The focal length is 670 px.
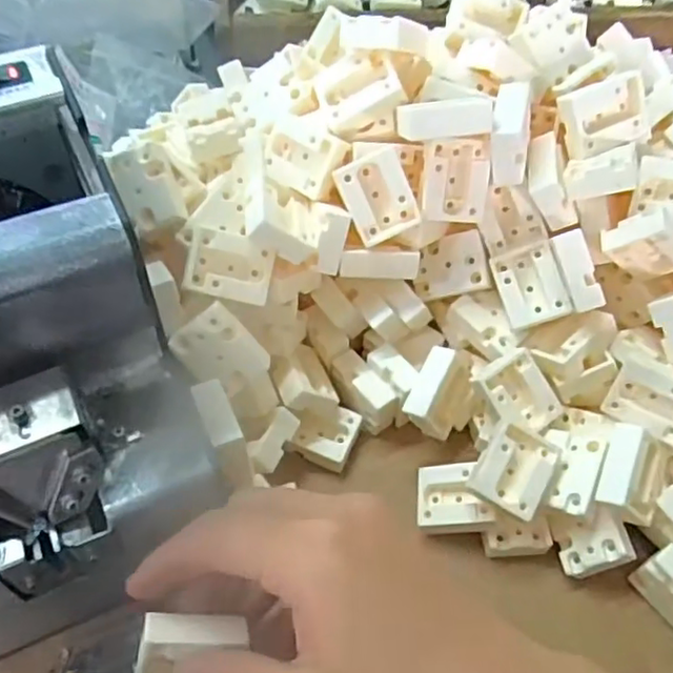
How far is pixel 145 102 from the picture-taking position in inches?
16.76

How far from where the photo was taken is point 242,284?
0.929 feet

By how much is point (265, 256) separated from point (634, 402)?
0.172 m

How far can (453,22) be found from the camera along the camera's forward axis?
0.317 meters

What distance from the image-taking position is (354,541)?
20.1 cm

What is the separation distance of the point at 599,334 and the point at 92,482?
0.216 metres

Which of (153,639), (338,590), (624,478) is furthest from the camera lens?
(624,478)

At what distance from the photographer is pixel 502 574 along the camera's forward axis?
295mm

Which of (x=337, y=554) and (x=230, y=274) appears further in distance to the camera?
(x=230, y=274)

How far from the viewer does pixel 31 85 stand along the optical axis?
25.2 cm

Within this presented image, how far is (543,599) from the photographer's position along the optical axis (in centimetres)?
28.9

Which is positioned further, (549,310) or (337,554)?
(549,310)

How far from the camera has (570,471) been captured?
11.30 inches

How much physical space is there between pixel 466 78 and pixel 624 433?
0.565 ft

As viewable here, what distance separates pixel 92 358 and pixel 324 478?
0.125 meters

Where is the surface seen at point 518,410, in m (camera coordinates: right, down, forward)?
(0.083, 0.034, 0.307)

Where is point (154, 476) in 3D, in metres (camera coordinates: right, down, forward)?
(-0.063, 0.048, 0.232)

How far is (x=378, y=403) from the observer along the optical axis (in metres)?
0.314

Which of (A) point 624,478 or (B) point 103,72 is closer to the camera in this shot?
(A) point 624,478

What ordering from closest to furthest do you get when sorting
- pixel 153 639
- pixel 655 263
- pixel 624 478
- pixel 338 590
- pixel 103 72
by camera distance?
1. pixel 338 590
2. pixel 153 639
3. pixel 624 478
4. pixel 655 263
5. pixel 103 72

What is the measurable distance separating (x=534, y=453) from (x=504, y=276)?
8.1 centimetres

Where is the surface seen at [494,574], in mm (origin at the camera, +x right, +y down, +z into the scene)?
(69, 104, 295)

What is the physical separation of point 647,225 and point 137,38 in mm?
328
